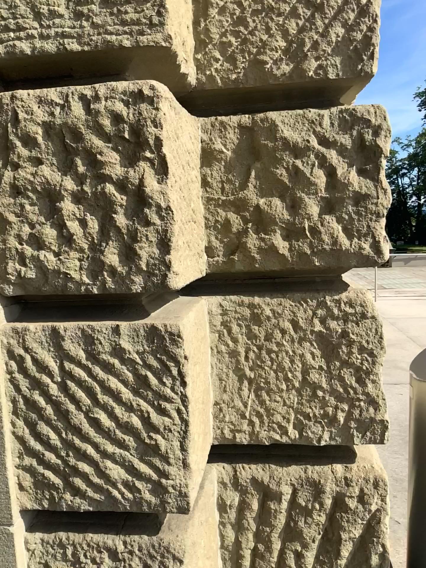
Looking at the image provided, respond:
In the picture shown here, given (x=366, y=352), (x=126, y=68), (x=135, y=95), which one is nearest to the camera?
(x=135, y=95)

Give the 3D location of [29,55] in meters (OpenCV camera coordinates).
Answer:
(-0.40, -0.48, 1.02)

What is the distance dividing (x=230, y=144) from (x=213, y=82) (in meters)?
0.17

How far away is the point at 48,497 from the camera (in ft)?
3.61

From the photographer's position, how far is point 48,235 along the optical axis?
3.39 feet

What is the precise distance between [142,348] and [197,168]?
0.46 metres

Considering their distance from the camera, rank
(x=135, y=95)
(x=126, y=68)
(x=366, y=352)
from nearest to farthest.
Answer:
(x=135, y=95)
(x=126, y=68)
(x=366, y=352)

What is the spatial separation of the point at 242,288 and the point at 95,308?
1.54ft

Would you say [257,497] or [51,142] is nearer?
[51,142]

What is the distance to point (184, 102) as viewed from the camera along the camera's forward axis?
130 cm

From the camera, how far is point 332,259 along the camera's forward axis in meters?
1.32

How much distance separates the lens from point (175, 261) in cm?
104

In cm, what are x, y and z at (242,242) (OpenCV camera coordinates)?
(8, -10, 135)

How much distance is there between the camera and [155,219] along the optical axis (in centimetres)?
100

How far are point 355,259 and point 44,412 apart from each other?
2.92 ft

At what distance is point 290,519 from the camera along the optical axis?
4.60 ft

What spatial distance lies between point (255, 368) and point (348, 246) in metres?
0.44

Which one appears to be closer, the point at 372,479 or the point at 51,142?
the point at 51,142

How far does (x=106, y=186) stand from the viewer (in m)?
1.01

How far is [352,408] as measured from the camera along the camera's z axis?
1.36 m

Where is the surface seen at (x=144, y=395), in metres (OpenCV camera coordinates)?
(-0.15, 0.26, 1.05)

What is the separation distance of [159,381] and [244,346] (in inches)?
15.9

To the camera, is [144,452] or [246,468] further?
[246,468]
